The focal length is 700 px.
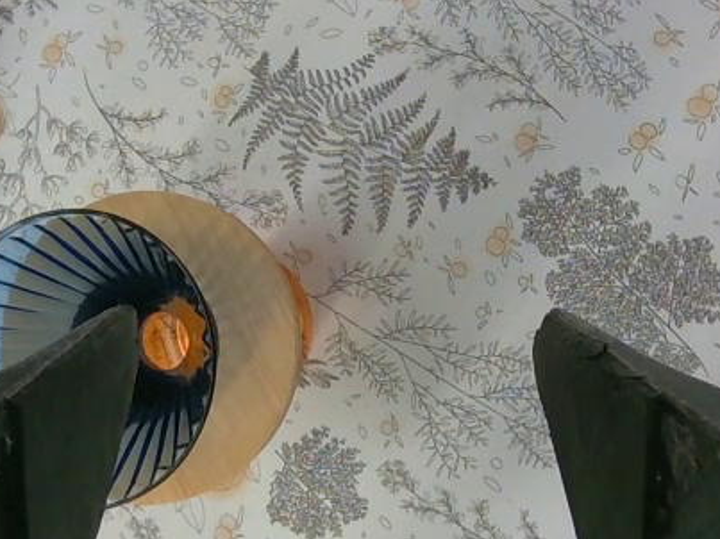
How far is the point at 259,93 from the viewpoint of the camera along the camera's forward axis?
411mm

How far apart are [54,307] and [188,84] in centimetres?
20.4

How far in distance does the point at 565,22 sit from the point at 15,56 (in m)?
0.337

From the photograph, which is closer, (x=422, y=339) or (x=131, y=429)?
(x=131, y=429)

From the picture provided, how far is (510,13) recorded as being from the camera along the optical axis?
0.393m

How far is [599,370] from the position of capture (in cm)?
11.5

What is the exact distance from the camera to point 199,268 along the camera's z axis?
264 millimetres

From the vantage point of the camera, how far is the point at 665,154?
1.248ft

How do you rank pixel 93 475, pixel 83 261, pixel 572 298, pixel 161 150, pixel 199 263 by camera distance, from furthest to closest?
pixel 161 150
pixel 572 298
pixel 199 263
pixel 83 261
pixel 93 475

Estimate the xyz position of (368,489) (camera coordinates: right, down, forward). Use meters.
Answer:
(0.005, 0.123, 0.396)

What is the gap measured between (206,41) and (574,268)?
9.95 inches

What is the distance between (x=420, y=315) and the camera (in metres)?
0.395

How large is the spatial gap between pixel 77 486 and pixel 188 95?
338 mm

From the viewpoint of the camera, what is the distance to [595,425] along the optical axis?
0.384 feet

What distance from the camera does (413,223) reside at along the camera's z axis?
0.397 metres

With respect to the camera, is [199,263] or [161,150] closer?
[199,263]

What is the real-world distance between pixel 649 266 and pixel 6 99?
398 mm

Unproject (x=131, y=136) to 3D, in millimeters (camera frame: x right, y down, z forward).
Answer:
(-140, -81, 420)

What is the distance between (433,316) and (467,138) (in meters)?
0.102

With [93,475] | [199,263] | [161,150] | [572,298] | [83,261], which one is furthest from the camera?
[161,150]

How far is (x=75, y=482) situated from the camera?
0.114 meters

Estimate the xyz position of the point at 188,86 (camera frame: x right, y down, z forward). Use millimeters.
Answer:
(-104, -111, 417)

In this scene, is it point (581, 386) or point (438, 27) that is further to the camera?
point (438, 27)
